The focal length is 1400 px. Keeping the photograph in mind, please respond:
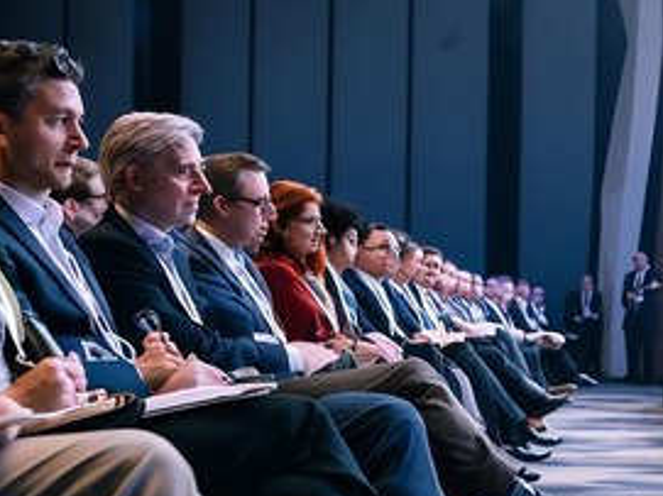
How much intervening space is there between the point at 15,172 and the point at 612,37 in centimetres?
1257

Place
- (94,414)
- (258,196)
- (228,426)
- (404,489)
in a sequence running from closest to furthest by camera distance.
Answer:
(94,414) < (228,426) < (404,489) < (258,196)

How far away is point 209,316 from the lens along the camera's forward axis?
3.06 metres

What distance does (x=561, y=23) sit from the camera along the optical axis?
14.3 meters

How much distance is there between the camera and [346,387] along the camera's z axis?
2.56m

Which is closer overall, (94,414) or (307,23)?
(94,414)

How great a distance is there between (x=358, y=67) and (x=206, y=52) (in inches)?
61.2

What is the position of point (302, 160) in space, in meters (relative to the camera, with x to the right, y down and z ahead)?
(-0.29, -0.89, 14.28)

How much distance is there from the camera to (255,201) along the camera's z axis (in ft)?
10.9

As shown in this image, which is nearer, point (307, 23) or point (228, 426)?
point (228, 426)

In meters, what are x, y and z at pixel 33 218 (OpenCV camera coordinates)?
(-0.46, -0.04, 2.20)

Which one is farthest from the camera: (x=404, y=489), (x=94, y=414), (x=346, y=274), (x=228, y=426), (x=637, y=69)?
(x=637, y=69)

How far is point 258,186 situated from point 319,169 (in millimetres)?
10984

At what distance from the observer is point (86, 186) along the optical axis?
3346 mm

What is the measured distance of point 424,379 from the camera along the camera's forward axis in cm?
257

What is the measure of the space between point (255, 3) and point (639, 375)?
540 centimetres

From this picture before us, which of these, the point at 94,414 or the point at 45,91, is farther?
the point at 45,91

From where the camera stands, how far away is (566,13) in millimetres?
14279

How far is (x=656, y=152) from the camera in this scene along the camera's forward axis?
13.6 metres

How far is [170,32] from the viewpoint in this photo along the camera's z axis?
47.5ft

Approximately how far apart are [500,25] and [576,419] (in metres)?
6.35

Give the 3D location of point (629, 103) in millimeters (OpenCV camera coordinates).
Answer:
(2968, -1441, 13762)

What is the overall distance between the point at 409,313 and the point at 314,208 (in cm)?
263
